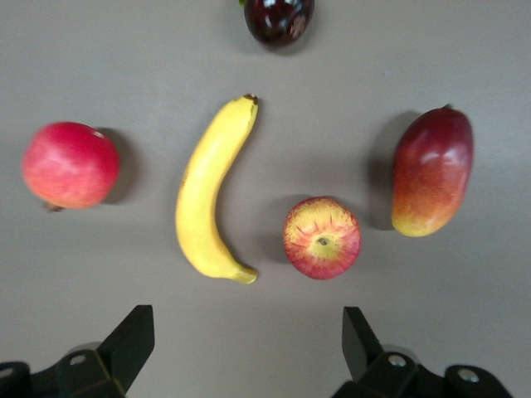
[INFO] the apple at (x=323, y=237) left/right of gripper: right
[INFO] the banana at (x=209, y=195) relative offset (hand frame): left by 45 millimeters, up by 57 millimeters, forward by 145 millimeters
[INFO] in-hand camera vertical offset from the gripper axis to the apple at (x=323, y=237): up by 20 millimeters
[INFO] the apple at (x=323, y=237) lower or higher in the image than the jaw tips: higher
